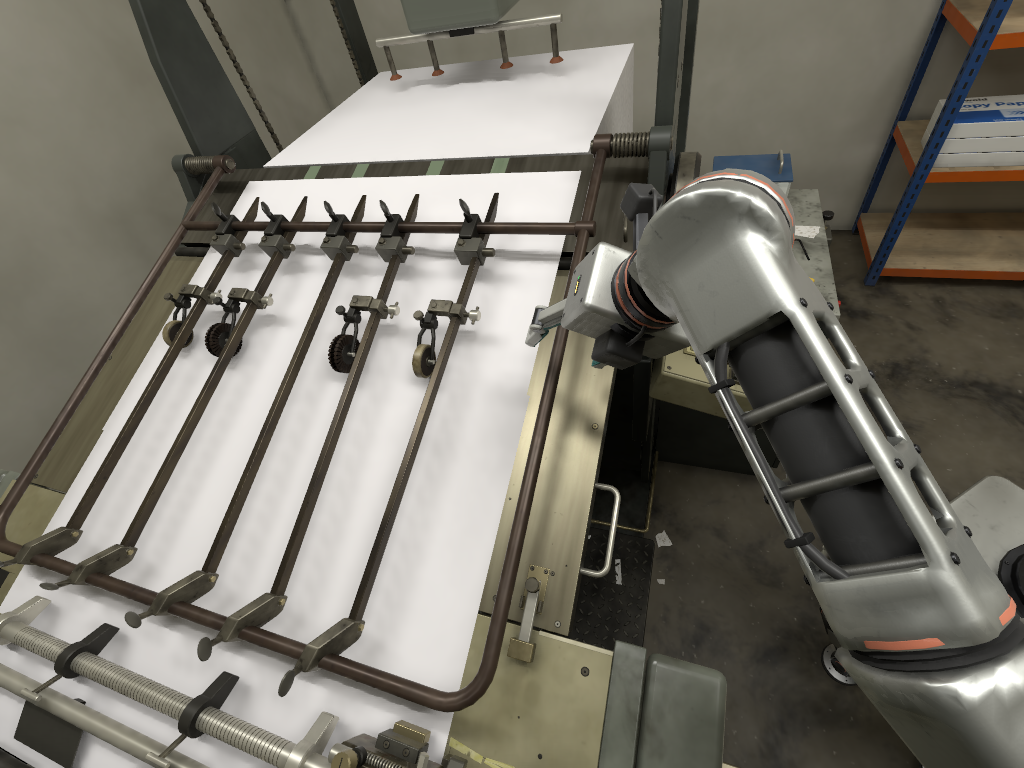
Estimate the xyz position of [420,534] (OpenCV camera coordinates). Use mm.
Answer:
(-114, 187, 591)

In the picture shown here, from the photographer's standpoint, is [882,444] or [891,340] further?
[891,340]

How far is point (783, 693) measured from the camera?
125.0 cm

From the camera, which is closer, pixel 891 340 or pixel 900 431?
pixel 900 431

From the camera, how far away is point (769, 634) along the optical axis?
134.1cm

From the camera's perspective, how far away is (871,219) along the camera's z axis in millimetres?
2286

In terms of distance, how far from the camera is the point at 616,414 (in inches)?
52.44

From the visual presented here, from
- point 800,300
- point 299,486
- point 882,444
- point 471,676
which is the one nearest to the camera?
point 882,444

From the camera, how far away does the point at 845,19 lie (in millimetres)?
1836

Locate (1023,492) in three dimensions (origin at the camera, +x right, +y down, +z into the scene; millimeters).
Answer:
(1020, 216, 950)

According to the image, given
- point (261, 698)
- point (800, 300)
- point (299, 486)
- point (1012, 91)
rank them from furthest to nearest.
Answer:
point (1012, 91)
point (299, 486)
point (261, 698)
point (800, 300)

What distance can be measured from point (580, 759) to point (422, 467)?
0.355m

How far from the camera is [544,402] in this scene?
1.828 ft

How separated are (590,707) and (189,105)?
50.05 inches

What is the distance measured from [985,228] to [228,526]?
3009mm

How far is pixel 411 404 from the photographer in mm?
675

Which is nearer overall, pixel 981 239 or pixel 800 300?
pixel 800 300

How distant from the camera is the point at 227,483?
696mm

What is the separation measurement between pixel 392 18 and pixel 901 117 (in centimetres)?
232.4

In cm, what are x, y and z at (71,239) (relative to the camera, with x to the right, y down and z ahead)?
(-154.2, -50.6, 166.9)

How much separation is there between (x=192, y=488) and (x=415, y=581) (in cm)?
39.4

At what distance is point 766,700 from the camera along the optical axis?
4.091ft

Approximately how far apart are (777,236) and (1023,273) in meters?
2.564
